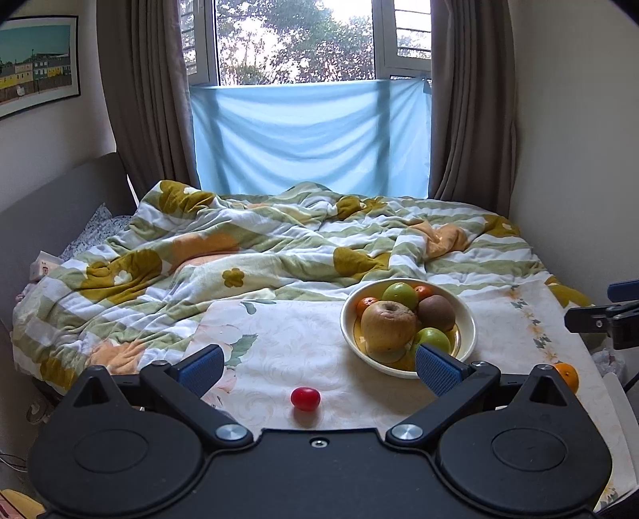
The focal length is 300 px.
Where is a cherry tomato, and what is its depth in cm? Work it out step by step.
Pixel: (304, 399)
Endpoints: (290, 396), (320, 401)
Span in pixels = √((320 - 290)² + (401 - 396)²) = 30 px
Real span ≈ 3.4 cm
Depth = focal length · real span / span in pixels = 300 · 3.4 / 30 = 34.0 cm
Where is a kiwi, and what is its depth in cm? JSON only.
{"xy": [435, 312], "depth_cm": 39.1}
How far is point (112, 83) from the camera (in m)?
1.022
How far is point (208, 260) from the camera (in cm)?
87.7
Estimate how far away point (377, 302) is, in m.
0.388
